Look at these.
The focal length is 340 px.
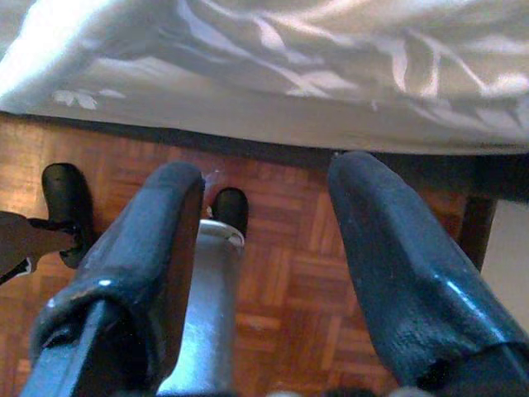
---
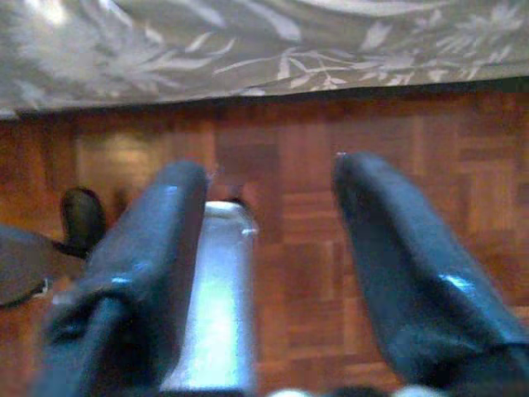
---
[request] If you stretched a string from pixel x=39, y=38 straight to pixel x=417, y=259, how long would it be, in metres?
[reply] 0.446 m
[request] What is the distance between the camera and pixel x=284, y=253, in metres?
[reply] 0.738 m
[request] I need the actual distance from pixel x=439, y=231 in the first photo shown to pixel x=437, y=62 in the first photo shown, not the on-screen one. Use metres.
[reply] 0.139 m
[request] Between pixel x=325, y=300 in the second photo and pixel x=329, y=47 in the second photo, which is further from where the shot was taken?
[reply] pixel x=325, y=300 in the second photo
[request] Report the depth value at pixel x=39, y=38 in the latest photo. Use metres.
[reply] 0.362 m
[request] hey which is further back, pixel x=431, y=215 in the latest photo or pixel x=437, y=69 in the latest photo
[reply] pixel x=437, y=69 in the latest photo
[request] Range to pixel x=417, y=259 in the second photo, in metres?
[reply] 0.059 m
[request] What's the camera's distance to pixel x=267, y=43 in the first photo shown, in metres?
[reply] 0.160 m
